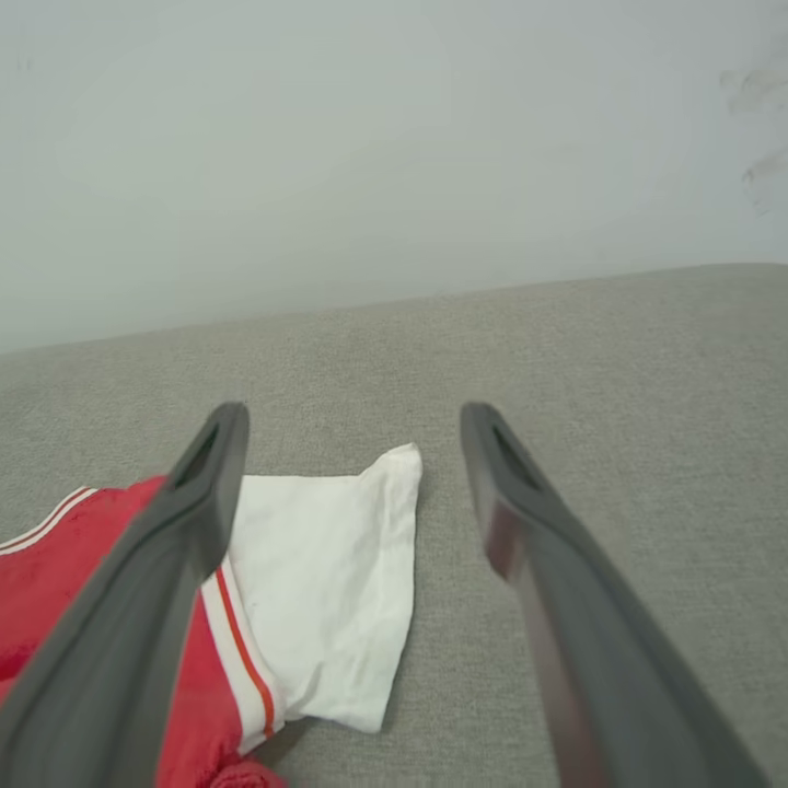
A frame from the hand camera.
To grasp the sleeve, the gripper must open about 8.9 cm.
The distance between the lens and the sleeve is 25.3 cm.
